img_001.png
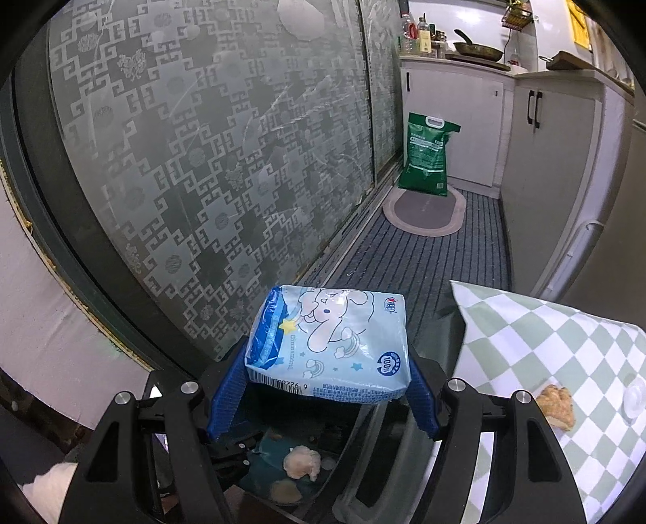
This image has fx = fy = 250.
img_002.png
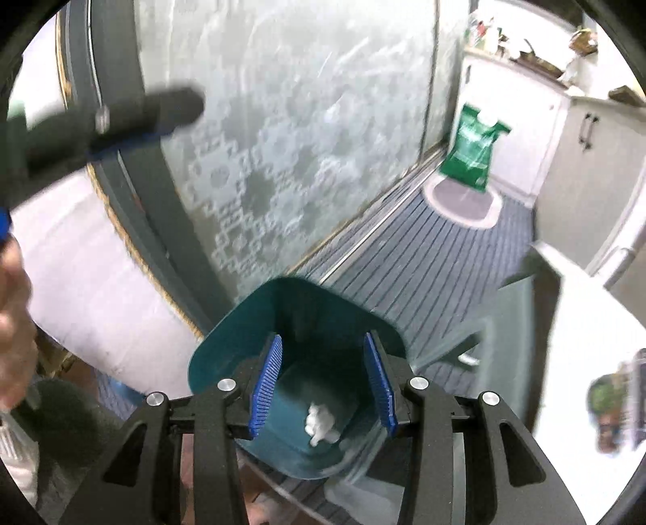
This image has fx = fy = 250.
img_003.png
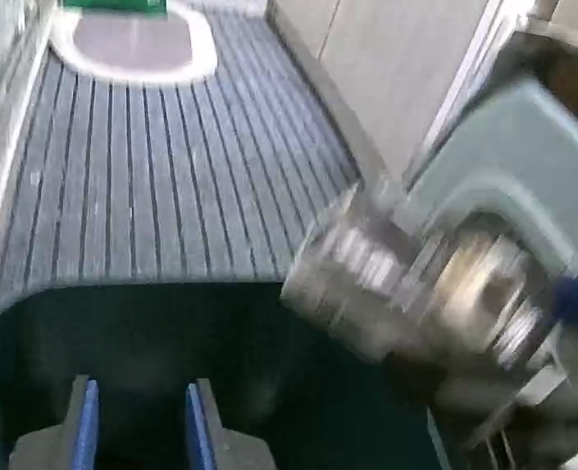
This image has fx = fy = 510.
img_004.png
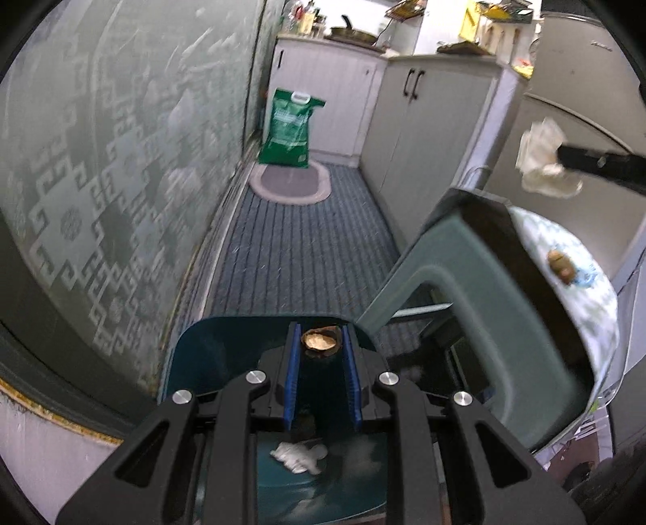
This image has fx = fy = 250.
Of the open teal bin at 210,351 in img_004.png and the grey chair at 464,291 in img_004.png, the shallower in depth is the grey chair.
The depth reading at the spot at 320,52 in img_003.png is 43.0 in.
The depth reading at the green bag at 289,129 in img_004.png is 43.7 in.
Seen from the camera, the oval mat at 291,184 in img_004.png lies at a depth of 42.9 in.
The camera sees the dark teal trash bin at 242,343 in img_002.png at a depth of 13.9 in.
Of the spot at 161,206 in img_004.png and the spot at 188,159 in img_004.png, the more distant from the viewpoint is the spot at 188,159 in img_004.png.
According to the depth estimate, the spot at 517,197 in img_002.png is 39.7 in from the camera.
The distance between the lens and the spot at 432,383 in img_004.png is 21.1 in.
